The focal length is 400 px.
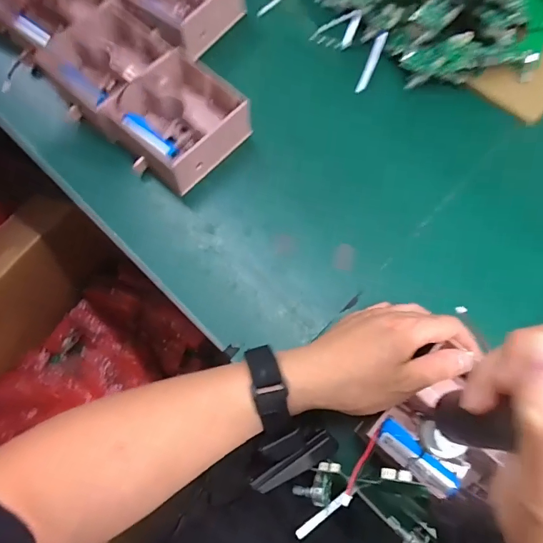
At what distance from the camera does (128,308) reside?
39.93 inches

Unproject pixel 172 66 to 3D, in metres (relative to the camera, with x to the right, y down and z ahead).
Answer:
(-0.100, -0.207, 0.405)

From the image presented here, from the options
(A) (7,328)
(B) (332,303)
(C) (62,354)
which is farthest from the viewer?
(C) (62,354)

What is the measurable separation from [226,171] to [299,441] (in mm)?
272

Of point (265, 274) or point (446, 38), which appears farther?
point (446, 38)

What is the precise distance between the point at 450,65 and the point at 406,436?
1.229 feet

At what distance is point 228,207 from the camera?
0.405m

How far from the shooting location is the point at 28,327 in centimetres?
92.1

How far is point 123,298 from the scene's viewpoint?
1015mm

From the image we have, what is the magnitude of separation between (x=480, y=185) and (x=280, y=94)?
0.801ft

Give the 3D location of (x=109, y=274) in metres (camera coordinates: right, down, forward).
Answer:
(-0.410, 0.006, 1.013)

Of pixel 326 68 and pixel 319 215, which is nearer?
pixel 319 215

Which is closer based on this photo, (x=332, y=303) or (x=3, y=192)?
(x=332, y=303)

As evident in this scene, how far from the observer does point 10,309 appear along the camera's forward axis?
86.0 centimetres

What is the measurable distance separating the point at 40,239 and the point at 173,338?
381mm

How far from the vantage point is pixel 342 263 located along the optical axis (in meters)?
0.393

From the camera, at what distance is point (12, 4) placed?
17.19 inches

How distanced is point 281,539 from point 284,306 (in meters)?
0.253

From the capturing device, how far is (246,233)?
0.394m

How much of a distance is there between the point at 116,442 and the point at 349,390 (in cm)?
16.4

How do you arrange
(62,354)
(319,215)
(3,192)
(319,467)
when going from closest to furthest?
(319,467)
(319,215)
(62,354)
(3,192)

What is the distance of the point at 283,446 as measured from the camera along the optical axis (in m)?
0.299

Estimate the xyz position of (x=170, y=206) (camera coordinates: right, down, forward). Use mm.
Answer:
(-102, -65, 402)
